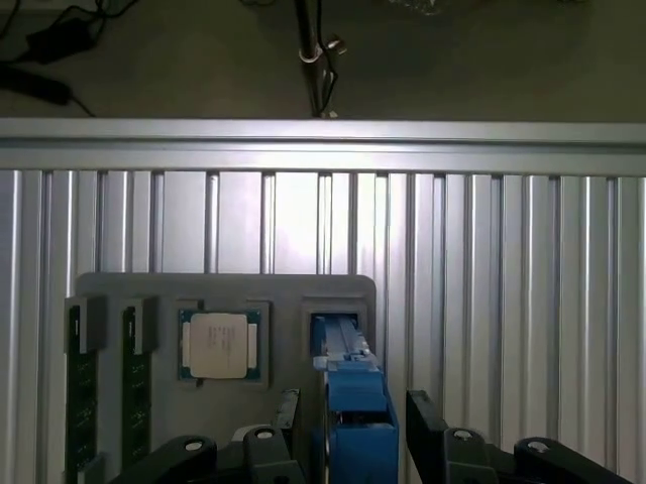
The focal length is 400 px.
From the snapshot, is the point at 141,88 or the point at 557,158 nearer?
the point at 557,158

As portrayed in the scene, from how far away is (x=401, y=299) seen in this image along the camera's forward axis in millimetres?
274

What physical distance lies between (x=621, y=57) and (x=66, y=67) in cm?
156.2

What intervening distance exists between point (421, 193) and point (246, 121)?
0.132 m

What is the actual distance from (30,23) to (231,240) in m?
1.324

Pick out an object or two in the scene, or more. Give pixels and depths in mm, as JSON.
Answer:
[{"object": "disk", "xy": [354, 444], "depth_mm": 113}, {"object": "slatted metal table", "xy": [485, 263], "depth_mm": 274}, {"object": "small square silver chip", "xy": [218, 344], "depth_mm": 253}]

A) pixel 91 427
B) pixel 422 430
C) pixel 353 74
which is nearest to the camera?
pixel 422 430

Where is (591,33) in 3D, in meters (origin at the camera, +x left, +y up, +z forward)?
(-0.750, 0.593, 1.093)

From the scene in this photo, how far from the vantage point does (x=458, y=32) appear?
1091 mm

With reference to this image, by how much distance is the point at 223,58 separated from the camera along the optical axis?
3.667 ft

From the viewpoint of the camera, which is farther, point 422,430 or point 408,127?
point 408,127

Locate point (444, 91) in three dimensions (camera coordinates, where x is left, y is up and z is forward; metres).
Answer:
(-0.335, 0.426, 1.082)

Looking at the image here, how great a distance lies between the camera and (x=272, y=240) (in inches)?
10.94

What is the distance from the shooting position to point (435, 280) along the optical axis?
27.5cm

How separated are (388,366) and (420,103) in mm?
963

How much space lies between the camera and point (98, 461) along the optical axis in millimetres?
259

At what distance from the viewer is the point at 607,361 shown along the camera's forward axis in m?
0.271

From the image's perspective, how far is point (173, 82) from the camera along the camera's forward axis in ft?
3.666
